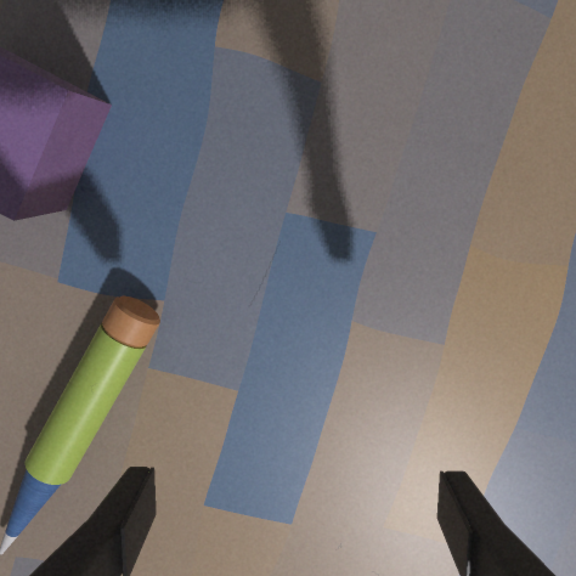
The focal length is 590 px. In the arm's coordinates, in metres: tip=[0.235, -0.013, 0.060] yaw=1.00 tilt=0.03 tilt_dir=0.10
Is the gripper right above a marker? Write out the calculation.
Marker: pixel (82, 407)
Spot straight below the gripper: (294, 383)
Offset right in the image: about -0.065 m
Offset up in the image: about -0.002 m
Image right, in the arm's axes = (cos(yaw), sin(yaw)) = (cos(1.00), sin(1.00)) = (0.540, 0.841)
Image up, in the arm's axes = (-sin(yaw), cos(yaw)) = (-0.841, 0.540)
Move = offset right * image right + offset up * image up = -0.065 * (0.540, 0.841) + (-0.002) * (-0.841, 0.540) = (-0.033, -0.056) m
Goal = tip + move = (0.235, -0.013) + (-0.033, -0.056) = (0.202, -0.069) m
Length of the move = sqrt((-0.033)^2 + (-0.056)^2) = 0.065 m
Lined up (within 0.02 m)? 0.065 >= 0.02, so no
